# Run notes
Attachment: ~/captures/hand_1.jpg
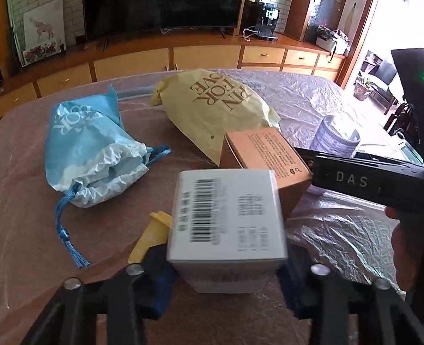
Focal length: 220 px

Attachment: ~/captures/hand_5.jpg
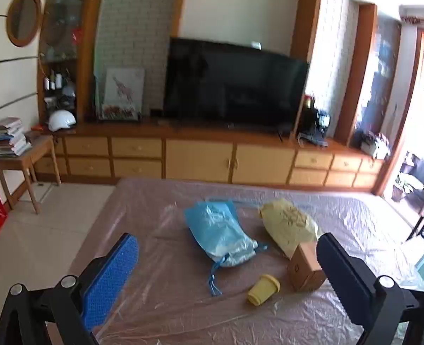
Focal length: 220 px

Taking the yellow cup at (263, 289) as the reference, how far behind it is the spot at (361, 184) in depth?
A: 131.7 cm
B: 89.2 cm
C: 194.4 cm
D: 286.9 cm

C: 194.4 cm

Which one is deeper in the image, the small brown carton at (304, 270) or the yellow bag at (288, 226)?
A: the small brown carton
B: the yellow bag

B: the yellow bag

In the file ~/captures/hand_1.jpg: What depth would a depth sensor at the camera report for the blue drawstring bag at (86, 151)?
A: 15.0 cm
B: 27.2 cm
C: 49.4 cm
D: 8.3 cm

A: 15.0 cm

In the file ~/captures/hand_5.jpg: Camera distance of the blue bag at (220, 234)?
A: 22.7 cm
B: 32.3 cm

B: 32.3 cm

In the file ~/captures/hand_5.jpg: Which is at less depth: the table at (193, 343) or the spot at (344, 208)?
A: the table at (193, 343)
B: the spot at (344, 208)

A: the table at (193, 343)

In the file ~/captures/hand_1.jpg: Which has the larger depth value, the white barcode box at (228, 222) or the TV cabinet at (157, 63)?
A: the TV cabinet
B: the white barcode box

A: the TV cabinet

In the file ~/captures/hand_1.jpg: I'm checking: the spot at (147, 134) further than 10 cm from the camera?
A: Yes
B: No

A: Yes

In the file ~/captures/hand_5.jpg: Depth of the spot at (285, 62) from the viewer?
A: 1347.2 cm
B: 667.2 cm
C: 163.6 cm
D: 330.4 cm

C: 163.6 cm

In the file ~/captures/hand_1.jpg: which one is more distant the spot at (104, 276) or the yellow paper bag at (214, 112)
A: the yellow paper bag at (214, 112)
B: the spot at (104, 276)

A: the yellow paper bag at (214, 112)

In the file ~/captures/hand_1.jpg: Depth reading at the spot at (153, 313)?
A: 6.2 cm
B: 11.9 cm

A: 6.2 cm

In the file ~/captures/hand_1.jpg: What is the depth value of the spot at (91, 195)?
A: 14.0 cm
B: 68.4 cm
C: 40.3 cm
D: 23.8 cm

A: 14.0 cm

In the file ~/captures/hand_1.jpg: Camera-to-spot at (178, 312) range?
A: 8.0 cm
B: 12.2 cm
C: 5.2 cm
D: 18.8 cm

B: 12.2 cm

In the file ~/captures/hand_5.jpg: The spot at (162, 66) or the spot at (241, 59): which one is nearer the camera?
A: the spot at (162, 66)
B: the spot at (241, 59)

B: the spot at (241, 59)

